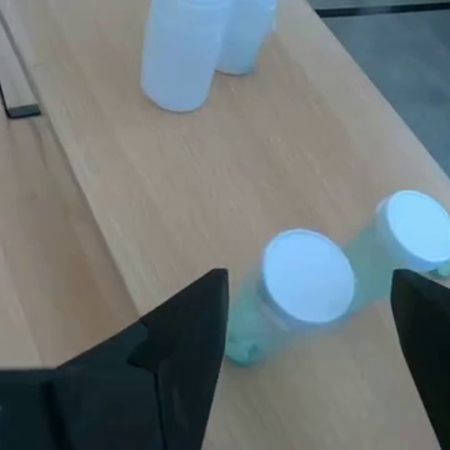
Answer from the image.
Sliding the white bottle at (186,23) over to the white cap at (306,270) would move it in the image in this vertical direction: down.
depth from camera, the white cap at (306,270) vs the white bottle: closer
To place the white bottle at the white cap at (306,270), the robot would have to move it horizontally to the right in the image.
